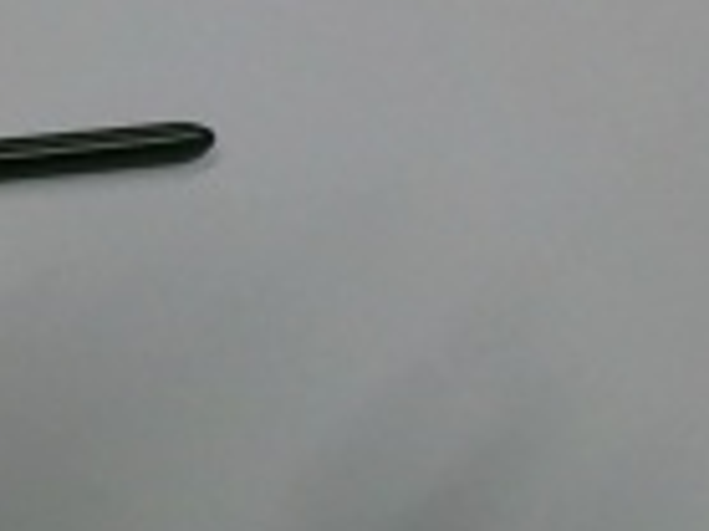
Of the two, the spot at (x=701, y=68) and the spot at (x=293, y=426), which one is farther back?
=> spot at (x=701, y=68)
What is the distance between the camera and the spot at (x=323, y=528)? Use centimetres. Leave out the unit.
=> 17.6
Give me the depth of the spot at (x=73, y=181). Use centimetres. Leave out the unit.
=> 20.7
